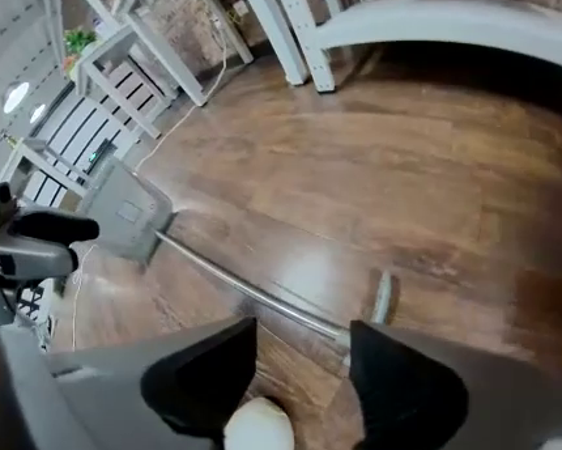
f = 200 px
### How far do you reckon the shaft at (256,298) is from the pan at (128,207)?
Around 44.6 cm.

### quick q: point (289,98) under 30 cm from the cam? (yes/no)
No.

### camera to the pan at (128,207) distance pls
Around 47.9 cm.

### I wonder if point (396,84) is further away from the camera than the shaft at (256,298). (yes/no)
Yes.

